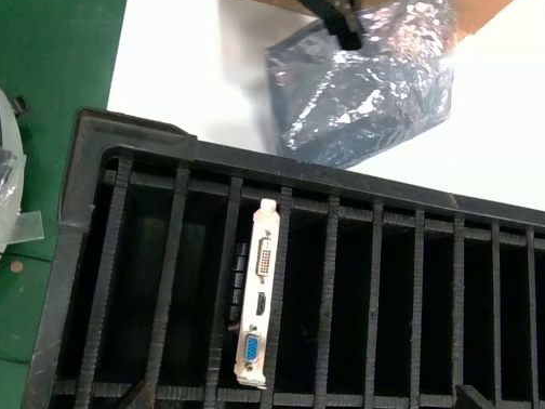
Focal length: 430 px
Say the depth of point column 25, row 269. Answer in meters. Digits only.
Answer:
0.991
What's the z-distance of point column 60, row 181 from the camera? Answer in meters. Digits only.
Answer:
1.044
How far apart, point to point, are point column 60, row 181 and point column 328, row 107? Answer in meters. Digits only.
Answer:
0.871
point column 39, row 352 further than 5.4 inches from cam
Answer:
Yes.
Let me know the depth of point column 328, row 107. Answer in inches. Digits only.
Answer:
15.3
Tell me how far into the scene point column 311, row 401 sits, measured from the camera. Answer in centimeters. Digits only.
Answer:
29.8
